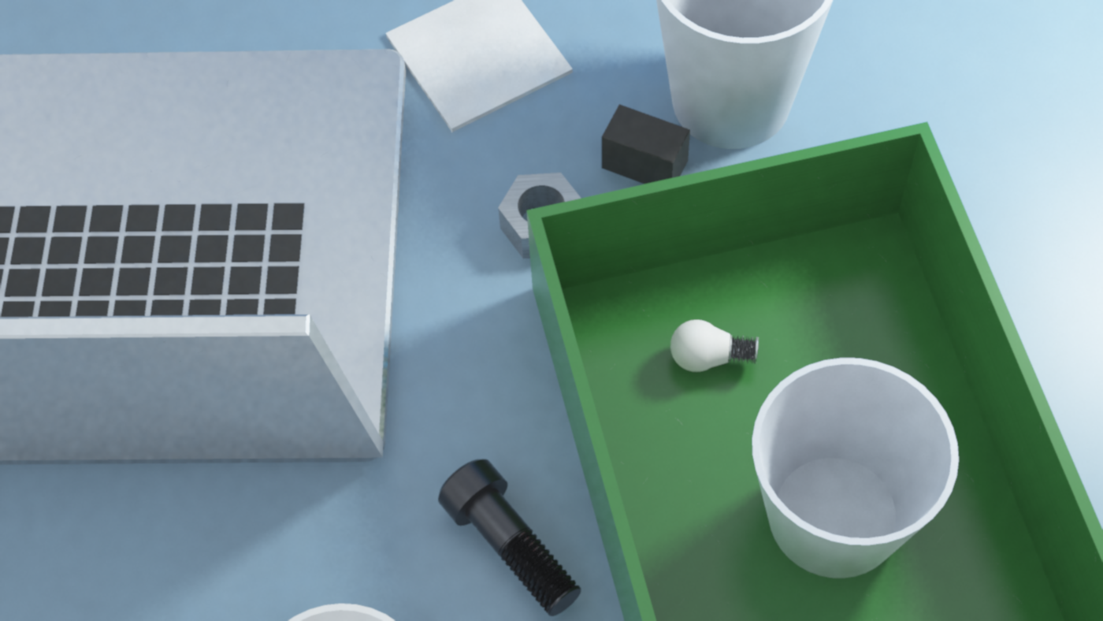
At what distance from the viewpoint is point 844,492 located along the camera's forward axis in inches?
32.30

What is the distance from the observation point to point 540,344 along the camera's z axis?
871 mm

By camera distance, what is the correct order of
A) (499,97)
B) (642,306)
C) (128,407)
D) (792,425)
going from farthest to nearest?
(499,97), (642,306), (792,425), (128,407)

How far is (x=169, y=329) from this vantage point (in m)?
0.624

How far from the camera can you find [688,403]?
0.849 meters

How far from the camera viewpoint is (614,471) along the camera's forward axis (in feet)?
2.733

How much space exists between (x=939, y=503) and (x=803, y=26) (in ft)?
0.785

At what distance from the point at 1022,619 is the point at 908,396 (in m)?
0.119

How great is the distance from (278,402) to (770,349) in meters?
0.264

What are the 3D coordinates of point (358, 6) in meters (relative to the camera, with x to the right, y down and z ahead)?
(-0.109, -0.172, 0.979)

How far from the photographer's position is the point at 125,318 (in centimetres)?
62.6

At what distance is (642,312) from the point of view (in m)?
0.875

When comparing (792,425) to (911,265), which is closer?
(792,425)

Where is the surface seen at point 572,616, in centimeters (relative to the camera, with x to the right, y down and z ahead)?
(1.0, 14.2, 80.1)

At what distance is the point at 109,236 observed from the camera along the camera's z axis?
0.894 m

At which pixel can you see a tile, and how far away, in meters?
(477, 57), 0.955 meters

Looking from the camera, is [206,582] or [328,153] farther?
[328,153]

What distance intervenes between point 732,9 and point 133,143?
1.074 ft

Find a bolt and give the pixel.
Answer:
[506,533]
